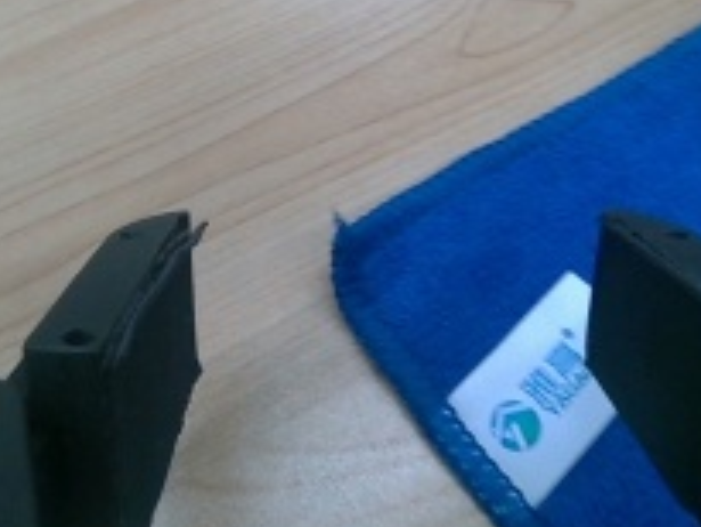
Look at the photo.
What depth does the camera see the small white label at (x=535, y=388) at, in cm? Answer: 13 cm
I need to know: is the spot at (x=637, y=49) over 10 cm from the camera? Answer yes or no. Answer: Yes
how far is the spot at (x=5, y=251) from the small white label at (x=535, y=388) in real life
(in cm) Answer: 10 cm
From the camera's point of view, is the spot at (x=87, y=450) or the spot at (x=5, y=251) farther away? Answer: The spot at (x=5, y=251)
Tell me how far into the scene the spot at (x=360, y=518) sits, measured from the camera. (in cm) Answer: 12 cm
